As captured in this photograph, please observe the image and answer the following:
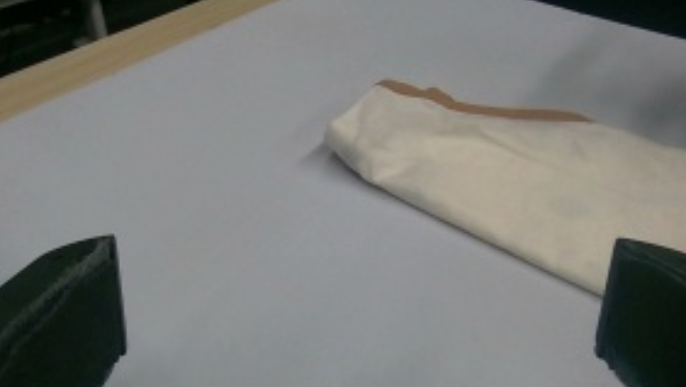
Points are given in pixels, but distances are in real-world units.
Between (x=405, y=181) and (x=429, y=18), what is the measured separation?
10.96 inches

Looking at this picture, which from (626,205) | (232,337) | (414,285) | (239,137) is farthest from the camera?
(239,137)

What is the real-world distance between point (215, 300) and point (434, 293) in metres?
0.109

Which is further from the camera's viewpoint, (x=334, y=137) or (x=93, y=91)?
(x=93, y=91)

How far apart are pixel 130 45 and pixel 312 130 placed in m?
0.241

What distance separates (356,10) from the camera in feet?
1.770

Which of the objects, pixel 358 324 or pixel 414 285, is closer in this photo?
pixel 358 324

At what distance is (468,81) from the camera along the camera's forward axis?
446mm

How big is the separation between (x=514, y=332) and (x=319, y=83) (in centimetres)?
25.0

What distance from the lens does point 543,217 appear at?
0.309m

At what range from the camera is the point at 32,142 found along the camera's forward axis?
340 mm

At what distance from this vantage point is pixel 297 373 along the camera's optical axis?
22.7 centimetres

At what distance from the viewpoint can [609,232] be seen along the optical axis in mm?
304

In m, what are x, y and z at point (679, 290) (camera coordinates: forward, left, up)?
(0.076, -0.047, -0.014)

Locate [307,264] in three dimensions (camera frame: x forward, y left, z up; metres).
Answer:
(0.276, 0.019, -0.037)

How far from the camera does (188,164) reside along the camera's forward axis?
33.4 centimetres

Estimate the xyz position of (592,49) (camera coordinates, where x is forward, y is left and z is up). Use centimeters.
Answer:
(50.9, -23.0, 13.2)

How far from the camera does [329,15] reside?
20.68 inches

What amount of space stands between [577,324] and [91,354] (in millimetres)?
242

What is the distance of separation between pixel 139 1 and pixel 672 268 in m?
2.412

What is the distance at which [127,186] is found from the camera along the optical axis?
12.34 inches

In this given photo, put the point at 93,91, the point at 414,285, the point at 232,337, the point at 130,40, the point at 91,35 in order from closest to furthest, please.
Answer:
the point at 232,337 < the point at 414,285 < the point at 93,91 < the point at 130,40 < the point at 91,35

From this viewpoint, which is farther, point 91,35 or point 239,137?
point 91,35
